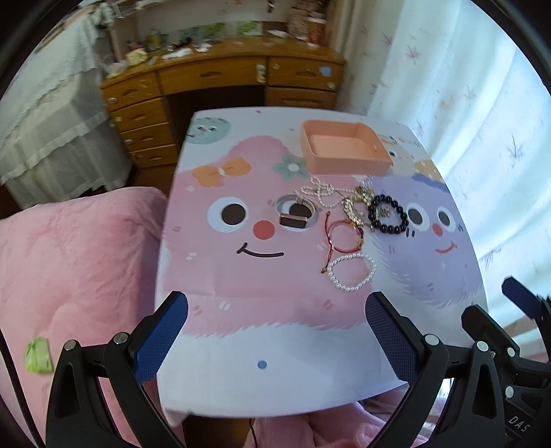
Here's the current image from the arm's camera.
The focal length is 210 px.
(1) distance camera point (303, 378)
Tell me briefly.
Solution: Close to 23.6 cm.
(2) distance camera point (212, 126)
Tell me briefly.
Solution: Close to 45.1 cm.
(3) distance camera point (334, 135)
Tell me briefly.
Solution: Close to 45.1 cm.
